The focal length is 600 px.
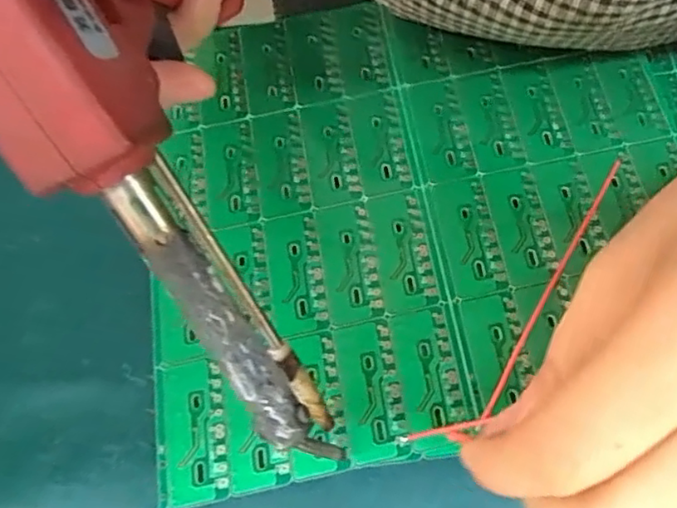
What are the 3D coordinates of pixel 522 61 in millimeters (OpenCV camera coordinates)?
(80, -83, 247)

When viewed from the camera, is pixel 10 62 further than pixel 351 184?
No

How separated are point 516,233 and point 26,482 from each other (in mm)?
202

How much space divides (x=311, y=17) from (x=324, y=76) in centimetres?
3.4

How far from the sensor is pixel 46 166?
0.464 feet

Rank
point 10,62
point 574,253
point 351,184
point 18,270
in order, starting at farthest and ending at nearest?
1. point 18,270
2. point 351,184
3. point 574,253
4. point 10,62

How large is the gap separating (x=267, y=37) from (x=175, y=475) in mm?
179

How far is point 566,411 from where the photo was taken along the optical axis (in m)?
0.114

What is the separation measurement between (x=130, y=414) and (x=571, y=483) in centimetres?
18.4

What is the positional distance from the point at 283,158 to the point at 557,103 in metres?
0.115

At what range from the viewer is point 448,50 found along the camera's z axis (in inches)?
9.96

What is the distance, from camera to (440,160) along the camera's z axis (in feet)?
0.778

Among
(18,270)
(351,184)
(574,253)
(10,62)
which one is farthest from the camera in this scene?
(18,270)

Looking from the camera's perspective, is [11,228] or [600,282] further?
[11,228]

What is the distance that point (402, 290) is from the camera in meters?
0.221

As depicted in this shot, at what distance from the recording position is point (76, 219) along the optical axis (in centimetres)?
26.9

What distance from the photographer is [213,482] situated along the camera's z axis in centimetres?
20.9

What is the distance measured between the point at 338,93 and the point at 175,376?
0.128 m

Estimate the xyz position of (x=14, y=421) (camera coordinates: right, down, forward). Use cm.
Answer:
(-11.8, 6.2, 25.3)

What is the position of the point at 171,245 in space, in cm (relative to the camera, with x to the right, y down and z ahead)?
(-3.9, -0.2, 15.5)

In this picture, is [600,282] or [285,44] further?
[285,44]

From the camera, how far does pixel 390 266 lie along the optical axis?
0.737ft

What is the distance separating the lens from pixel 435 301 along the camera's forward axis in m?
0.217
